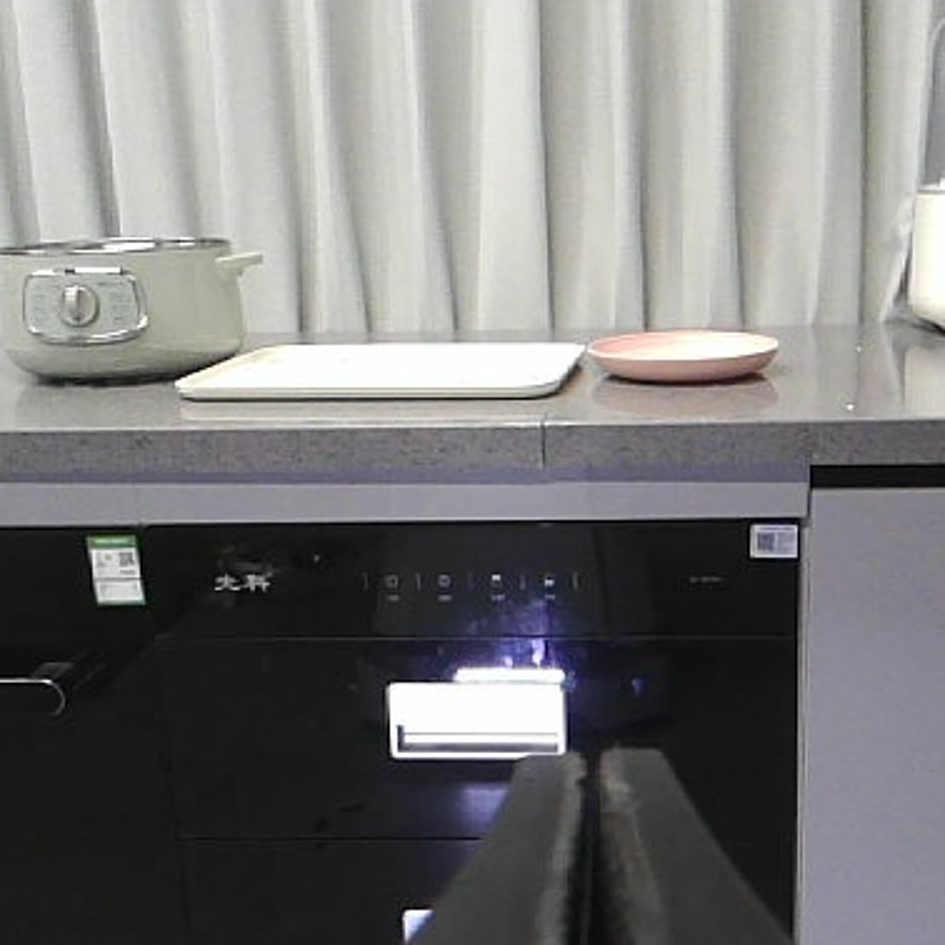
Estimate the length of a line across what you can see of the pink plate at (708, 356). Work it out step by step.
Real size: about 18.2 cm
Opposite edges: (591, 356), (773, 356)
Apparent size = 773 - 591 = 182 px
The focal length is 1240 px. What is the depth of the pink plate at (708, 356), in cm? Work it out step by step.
Distance from the camera = focal length * real size / apparent size = 1240 * 18.2 / 182 = 124.0 cm
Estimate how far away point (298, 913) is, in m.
1.232
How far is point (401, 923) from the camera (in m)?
1.228
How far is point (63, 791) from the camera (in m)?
1.200
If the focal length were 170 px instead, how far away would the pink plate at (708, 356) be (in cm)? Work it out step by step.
Distance from the camera = focal length * real size / apparent size = 170 * 18.2 / 182 = 17.0 cm
